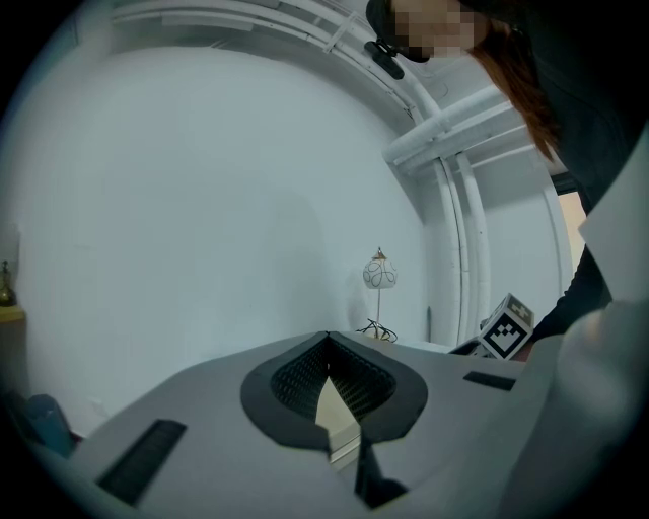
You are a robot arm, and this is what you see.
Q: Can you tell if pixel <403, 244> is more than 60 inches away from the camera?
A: no
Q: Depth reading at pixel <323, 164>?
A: 29.0 inches
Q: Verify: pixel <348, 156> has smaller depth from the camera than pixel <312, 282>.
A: no
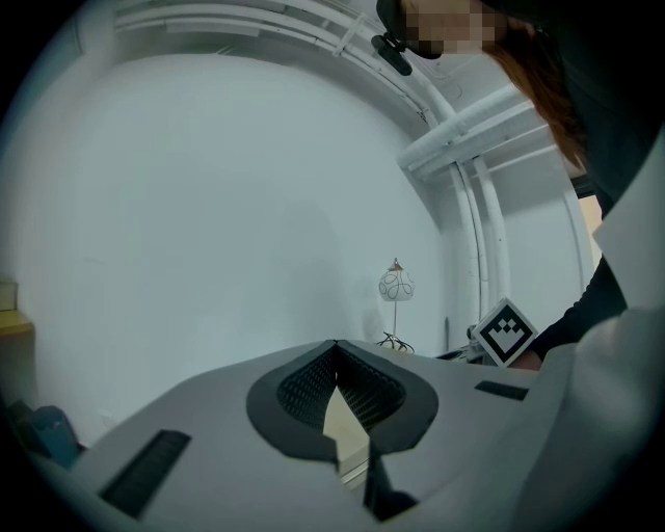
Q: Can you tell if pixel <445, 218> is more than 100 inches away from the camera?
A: no
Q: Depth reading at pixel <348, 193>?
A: 29.9 inches
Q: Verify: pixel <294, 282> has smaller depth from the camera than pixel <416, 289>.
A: yes
